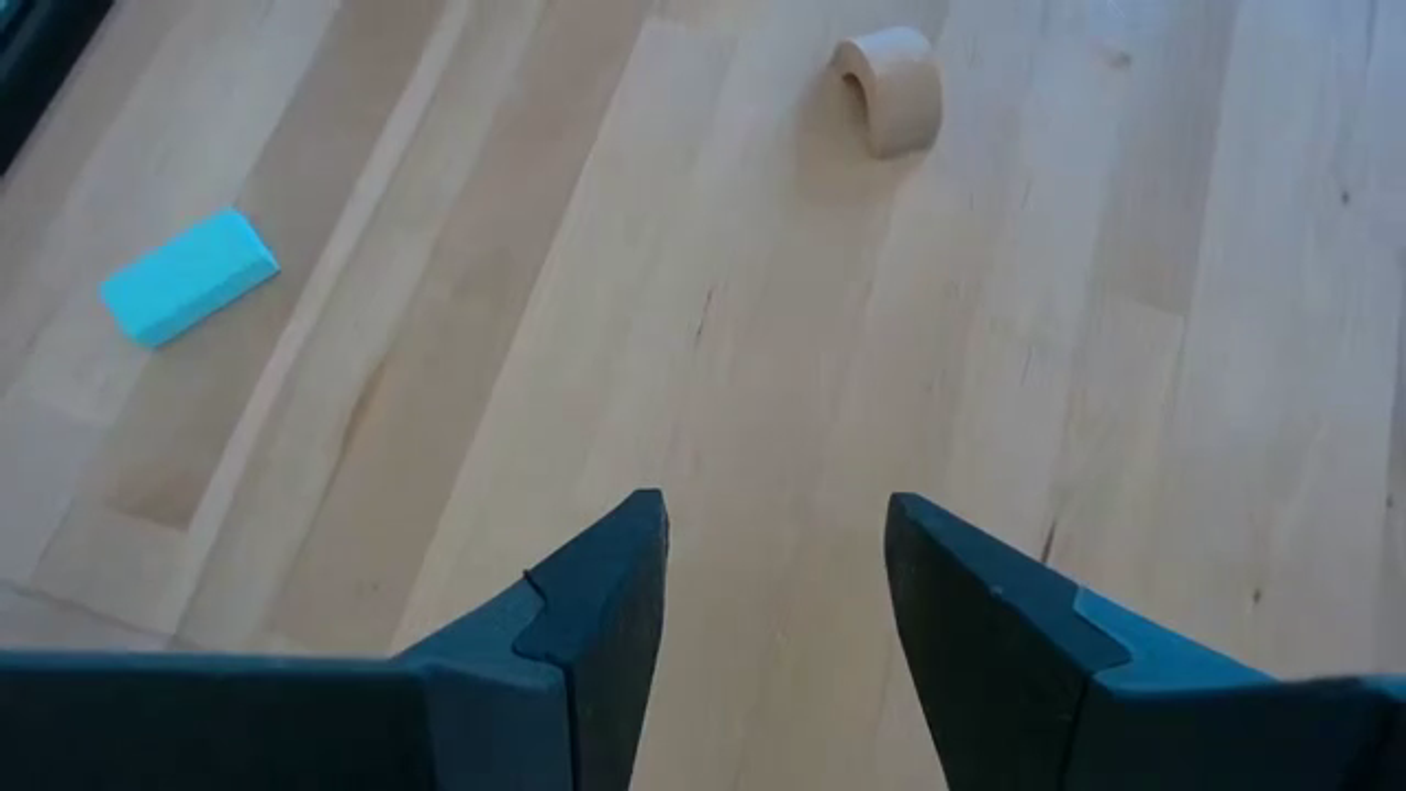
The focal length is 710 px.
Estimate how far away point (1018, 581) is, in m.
0.075
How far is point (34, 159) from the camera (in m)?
0.317
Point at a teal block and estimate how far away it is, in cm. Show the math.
Pixel: (198, 273)
Opposite edges: (116, 322), (256, 235)
Apparent size = sqrt((256 - 116)^2 + (322 - 235)^2) = 165 px
Actual size: about 6.4 cm
Depth = focal length * actual size / apparent size = 710 * 6.4 / 165 = 27.5 cm
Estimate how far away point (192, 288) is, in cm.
29.2
